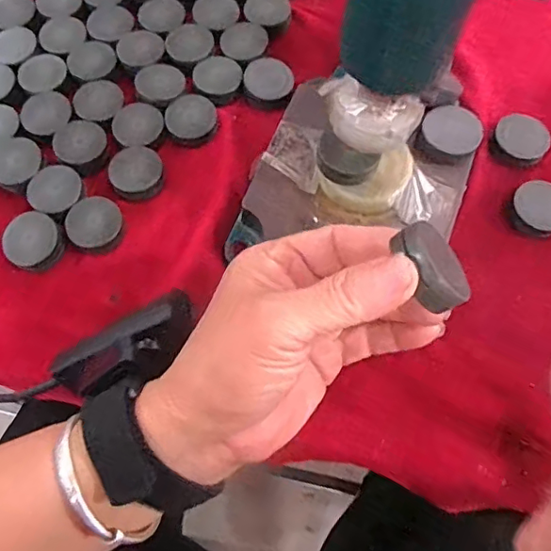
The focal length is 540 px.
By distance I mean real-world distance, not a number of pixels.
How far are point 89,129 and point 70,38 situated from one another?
0.080 metres

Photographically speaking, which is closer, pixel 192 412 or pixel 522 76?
pixel 192 412

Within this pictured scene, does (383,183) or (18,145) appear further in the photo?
(18,145)

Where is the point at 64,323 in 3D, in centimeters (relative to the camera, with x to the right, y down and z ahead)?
(-12.0, 2.6, 30.1)

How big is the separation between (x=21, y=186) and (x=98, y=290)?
0.273ft

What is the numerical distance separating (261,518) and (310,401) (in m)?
0.798

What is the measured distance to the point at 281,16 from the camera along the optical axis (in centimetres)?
37.2

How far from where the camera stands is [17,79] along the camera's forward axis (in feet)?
1.136

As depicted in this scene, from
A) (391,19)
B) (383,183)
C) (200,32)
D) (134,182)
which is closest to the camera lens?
(391,19)

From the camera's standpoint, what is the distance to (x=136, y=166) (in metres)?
0.327

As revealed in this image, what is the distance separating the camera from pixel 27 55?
1.164 ft

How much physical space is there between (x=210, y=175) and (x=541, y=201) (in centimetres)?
19.5

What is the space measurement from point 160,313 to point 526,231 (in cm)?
22.0

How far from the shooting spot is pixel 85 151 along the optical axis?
32.9 cm

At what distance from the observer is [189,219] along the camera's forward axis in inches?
12.81

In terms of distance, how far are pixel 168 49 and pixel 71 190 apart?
0.122 meters

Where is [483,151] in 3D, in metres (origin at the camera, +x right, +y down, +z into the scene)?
(0.127, -0.078, 0.344)

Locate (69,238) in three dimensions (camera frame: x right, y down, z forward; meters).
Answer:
(-0.121, -0.022, 0.308)

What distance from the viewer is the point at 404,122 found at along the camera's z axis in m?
0.243

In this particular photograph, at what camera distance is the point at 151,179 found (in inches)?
12.82

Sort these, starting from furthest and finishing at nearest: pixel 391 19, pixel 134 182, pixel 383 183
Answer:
pixel 134 182
pixel 383 183
pixel 391 19

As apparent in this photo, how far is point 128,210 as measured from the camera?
320 millimetres

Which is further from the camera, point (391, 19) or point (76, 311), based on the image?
point (76, 311)
